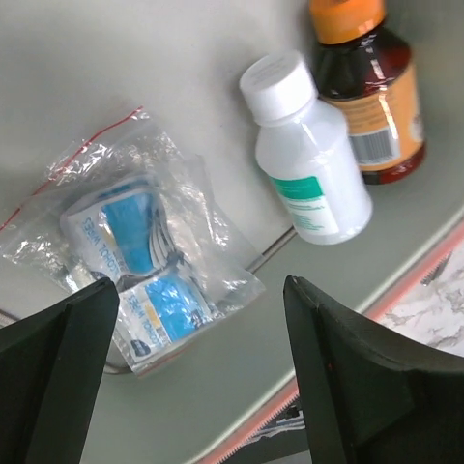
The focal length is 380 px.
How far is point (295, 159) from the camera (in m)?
0.172
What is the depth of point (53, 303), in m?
0.197
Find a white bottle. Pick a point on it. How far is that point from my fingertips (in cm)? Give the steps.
Where the fingertips would meet: at (199, 284), depth ~ 14.9 cm
White bottle: at (306, 155), depth ~ 17.0 cm
Forward = object depth - fingertip depth = 17.0 - 14.9 = 2.1 cm
Right of the fingertips ~ 4.7 cm
Down from the fingertips ~ -5.5 cm
Straight-line distance = sqrt(forward**2 + right**2 + down**2) = sqrt(2.1**2 + 4.7**2 + (-5.5)**2) = 7.5 cm
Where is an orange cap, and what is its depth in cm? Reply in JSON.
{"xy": [348, 19], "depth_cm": 15.7}
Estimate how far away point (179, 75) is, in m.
0.167
